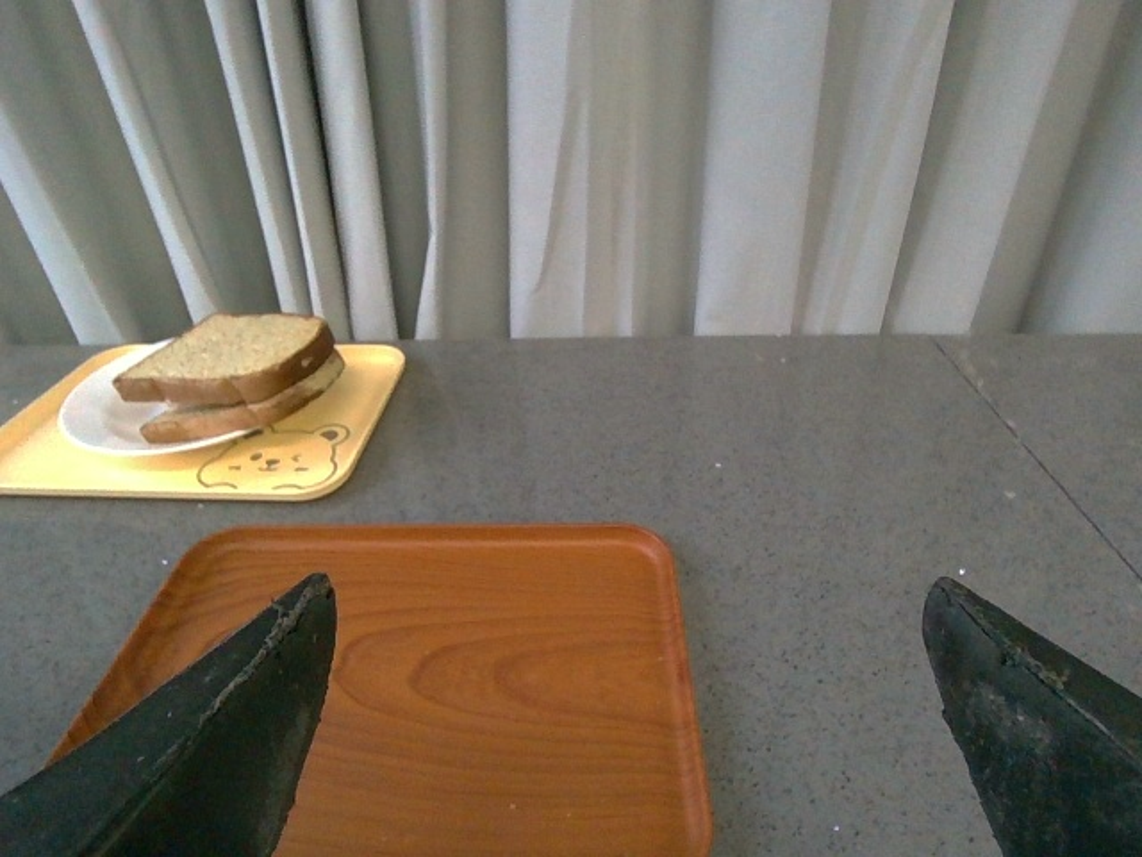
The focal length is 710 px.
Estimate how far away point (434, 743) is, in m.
0.346
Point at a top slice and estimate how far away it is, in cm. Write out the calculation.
Pixel: (232, 357)
Opposite edges: (143, 359), (325, 359)
Span in pixels = 325 - 143 = 182 px
Actual span ≈ 14.7 cm
Distance from the camera = focal length · actual span / span in pixels = 710 · 14.7 / 182 = 57.3 cm
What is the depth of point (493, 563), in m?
0.448
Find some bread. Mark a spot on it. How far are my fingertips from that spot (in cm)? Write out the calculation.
Where the fingertips would meet: pixel (627, 596), depth ≈ 10.0 cm
Bread: pixel (197, 420), depth ≈ 52.5 cm
Ahead = object depth - fingertip depth = 52.5 - 10.0 = 42.5 cm
Right of the fingertips ≈ -28.6 cm
Down from the fingertips ≈ -3.5 cm
Total distance = √(ahead² + right² + down²) = √(42.5² + (-28.6)² + (-3.5)²) = 51.3 cm
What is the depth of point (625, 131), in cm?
59.7
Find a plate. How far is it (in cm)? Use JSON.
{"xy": [97, 420], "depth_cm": 56.9}
